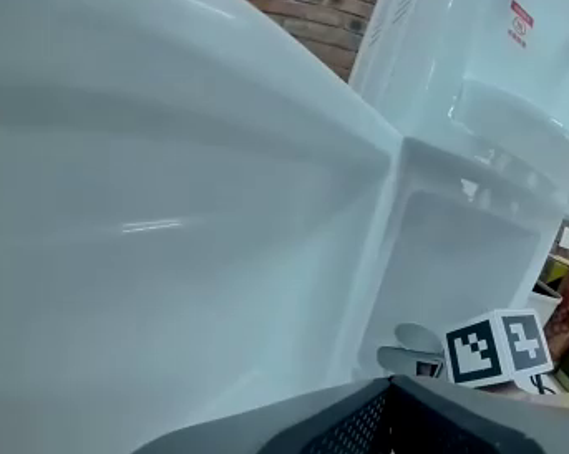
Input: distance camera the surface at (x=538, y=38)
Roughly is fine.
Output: The camera is 12 cm from the surface at (x=538, y=38).
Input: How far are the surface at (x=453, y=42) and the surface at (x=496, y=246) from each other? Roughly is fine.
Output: 21 cm
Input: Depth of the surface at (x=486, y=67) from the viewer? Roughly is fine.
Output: The surface at (x=486, y=67) sits about 13 cm away.
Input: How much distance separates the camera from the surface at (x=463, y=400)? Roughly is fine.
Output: I'd estimate 6 cm.
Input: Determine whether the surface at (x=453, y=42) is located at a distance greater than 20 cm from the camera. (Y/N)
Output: N
